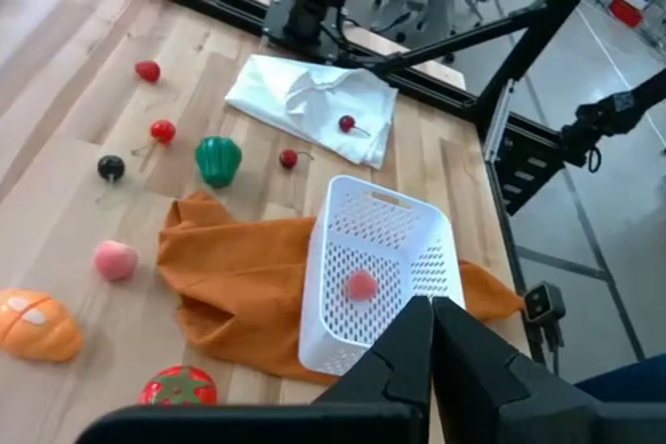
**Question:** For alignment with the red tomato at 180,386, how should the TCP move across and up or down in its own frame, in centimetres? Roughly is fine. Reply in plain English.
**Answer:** The in-plane displacement from the gripper axis to the red tomato at 180,386 amounts to 17 cm to the left and 15 cm down.

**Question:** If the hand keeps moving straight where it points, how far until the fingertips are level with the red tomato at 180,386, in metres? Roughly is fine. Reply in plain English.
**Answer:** The red tomato at 180,386 lies ahead of the gripper tips, along the gripper axis, by 0.16 m.

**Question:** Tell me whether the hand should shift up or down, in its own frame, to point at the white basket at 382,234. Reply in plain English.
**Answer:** To aim directly at the white basket at 382,234, the end effector must shift, in its own frame, down.

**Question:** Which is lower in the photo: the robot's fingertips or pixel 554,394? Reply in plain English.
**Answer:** Pixel 554,394 is lower in the photo.

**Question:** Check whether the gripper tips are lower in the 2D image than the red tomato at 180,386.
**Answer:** No.

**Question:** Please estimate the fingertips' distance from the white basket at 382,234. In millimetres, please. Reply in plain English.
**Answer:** The white basket at 382,234 is located 419 mm from the end effector's fingertips.

